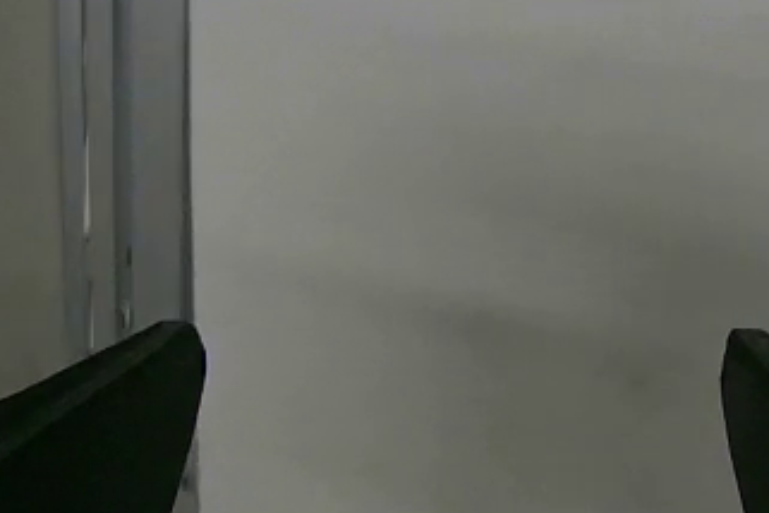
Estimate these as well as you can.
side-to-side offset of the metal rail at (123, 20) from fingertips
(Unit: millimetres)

left by 116

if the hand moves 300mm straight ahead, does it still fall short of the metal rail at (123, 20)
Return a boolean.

False

